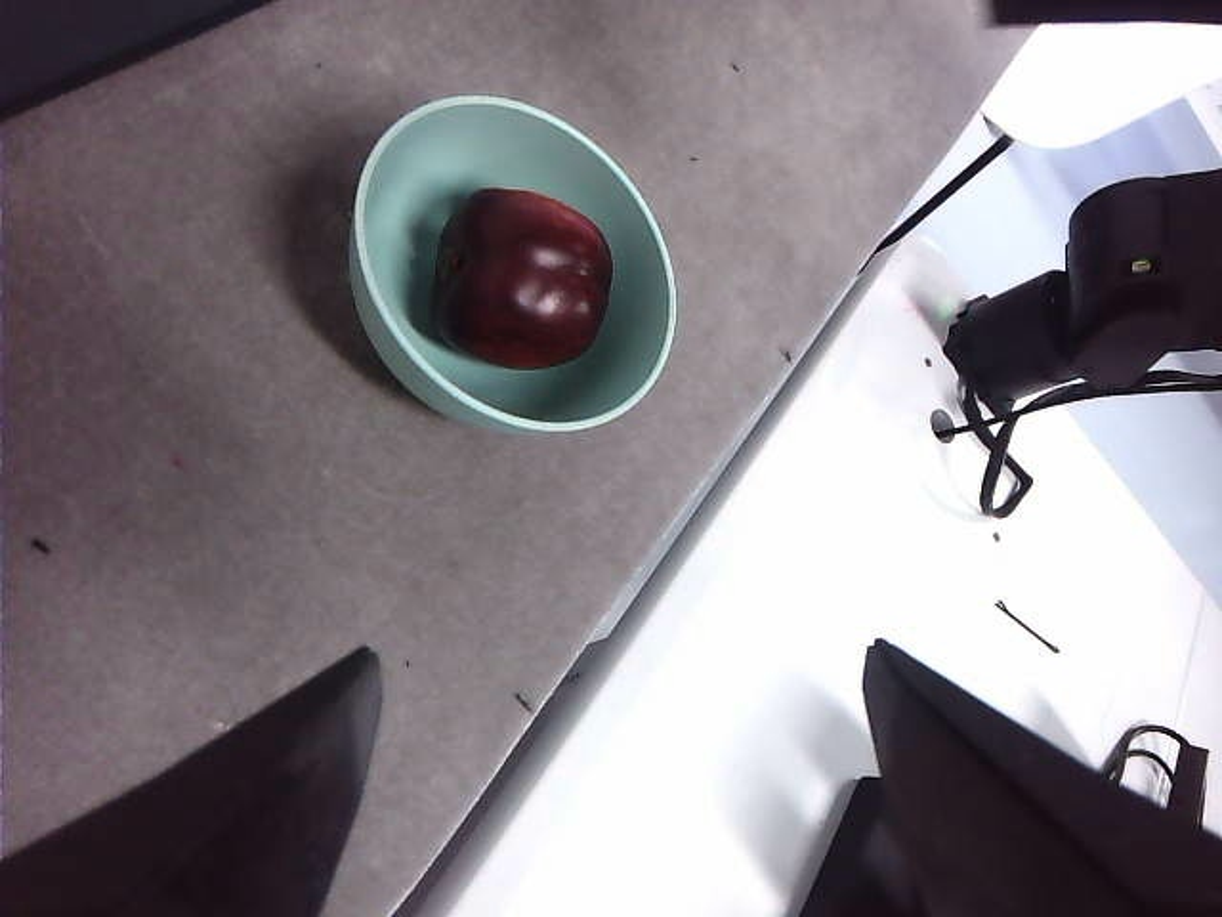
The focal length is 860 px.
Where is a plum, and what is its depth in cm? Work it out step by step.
Position in the image: (526, 281)
Opposite edges: (504, 367), (541, 193)
Size in the image = sqrt((541 - 504)^2 + (367 - 193)^2) = 178 px
Actual size: about 6.1 cm
Distance = focal length * actual size / size in the image = 860 * 6.1 / 178 = 29.5 cm
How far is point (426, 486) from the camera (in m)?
0.315
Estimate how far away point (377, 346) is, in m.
0.289
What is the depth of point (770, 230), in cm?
44.9
